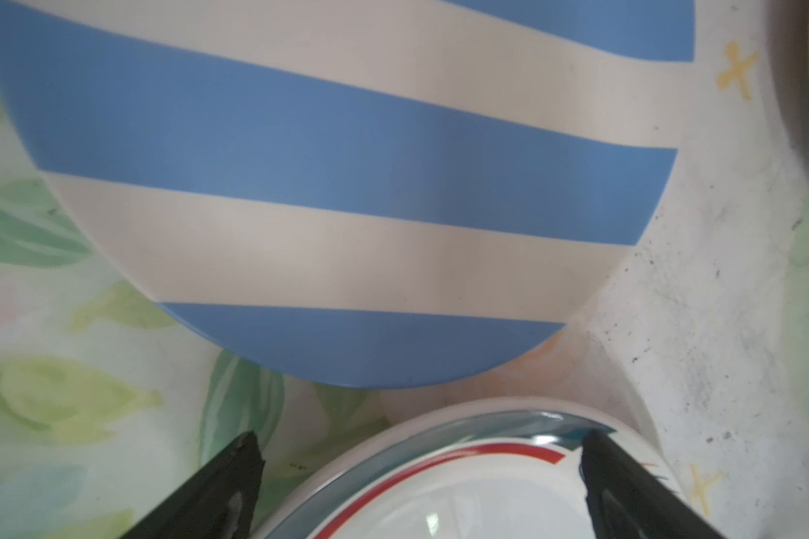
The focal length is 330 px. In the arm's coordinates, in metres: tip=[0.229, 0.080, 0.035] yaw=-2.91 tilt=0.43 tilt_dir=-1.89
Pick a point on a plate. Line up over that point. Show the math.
Plate: at (368, 171)
Going straight down, the gripper lands at: (414, 435)
Offset right in the image ≈ -0.012 m
Offset up in the image ≈ 0.077 m
Image right, in the arm's axes = (cos(yaw), sin(yaw)) = (cos(-2.91), sin(-2.91)) = (-0.973, -0.230)
Image up, in the arm's axes = (-sin(yaw), cos(yaw)) = (0.230, -0.973)
Move = offset right * image right + offset up * image up = -0.012 * (-0.973, -0.230) + 0.077 * (0.230, -0.973) = (0.029, -0.072) m
Goal = tip + move = (0.229, 0.080) + (0.029, -0.072) = (0.258, 0.008) m
Distance to move = sqrt(0.029^2 + (-0.072)^2) = 0.078 m
Already lined up (within 0.02 m)? 0.078 >= 0.02, so no
